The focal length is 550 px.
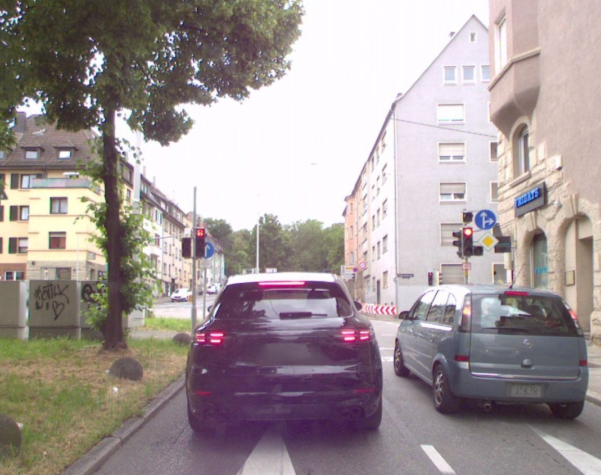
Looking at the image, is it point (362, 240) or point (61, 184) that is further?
point (362, 240)

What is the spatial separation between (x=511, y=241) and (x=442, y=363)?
1143 centimetres

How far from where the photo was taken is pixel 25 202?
1977 inches

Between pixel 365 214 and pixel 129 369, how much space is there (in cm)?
4648

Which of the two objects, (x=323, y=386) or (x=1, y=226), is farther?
(x=1, y=226)

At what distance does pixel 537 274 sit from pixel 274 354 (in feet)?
44.0

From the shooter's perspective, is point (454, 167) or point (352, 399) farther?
point (454, 167)

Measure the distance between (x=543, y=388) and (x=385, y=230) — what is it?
119 ft

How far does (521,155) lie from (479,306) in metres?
12.3

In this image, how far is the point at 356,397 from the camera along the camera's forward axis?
498 cm

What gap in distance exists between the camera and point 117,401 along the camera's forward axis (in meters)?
6.29

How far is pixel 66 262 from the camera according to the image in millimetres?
46134

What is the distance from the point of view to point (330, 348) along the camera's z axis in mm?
4975

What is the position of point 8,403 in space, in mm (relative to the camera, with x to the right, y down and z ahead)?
(-3108, 1751, 5568)

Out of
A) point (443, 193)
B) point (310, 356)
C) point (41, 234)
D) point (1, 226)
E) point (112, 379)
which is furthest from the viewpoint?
point (1, 226)

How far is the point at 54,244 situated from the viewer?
47.0m

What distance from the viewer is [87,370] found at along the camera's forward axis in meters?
8.03

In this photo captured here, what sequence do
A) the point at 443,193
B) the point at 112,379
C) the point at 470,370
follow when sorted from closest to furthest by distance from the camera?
the point at 470,370
the point at 112,379
the point at 443,193

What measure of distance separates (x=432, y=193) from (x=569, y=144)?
2318 cm

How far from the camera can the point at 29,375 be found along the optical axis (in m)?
7.29

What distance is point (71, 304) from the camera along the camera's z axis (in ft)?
40.5

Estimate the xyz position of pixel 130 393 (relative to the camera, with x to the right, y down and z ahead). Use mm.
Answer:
(-2158, 1946, 6685)

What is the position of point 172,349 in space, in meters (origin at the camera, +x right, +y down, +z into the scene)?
(-2.64, 2.29, 10.97)
